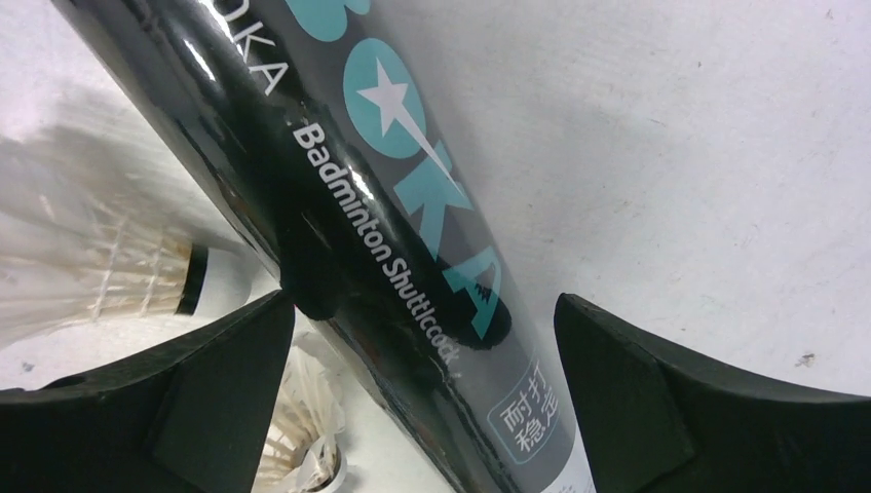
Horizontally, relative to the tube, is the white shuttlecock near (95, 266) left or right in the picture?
Left.
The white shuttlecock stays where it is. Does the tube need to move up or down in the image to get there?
Down.
